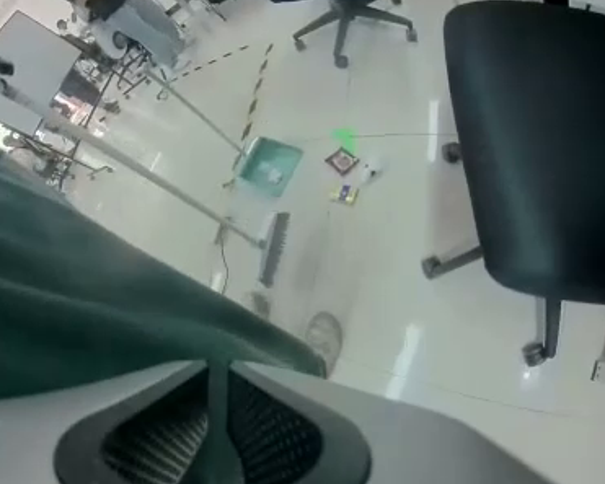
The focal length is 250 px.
### is there a green dustpan here
Yes or no?
Yes.

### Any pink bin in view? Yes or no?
No.

